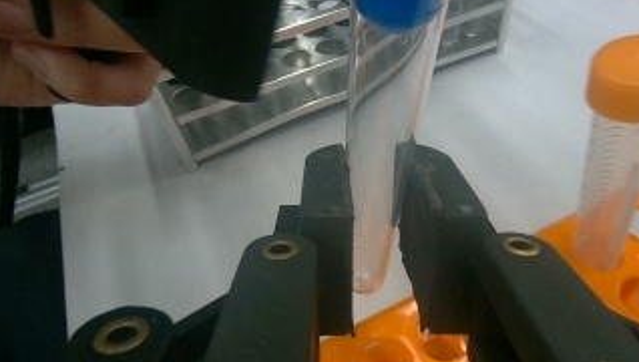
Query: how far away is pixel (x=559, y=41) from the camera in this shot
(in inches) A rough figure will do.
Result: Roughly 13 in
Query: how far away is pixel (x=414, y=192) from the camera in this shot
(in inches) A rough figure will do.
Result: Roughly 3 in
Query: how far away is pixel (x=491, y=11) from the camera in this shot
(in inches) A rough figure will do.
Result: Roughly 12 in
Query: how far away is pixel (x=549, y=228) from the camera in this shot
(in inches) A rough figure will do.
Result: Roughly 6 in
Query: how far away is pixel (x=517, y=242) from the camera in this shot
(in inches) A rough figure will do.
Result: Roughly 3 in
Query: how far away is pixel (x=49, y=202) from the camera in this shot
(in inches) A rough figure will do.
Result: Roughly 46 in
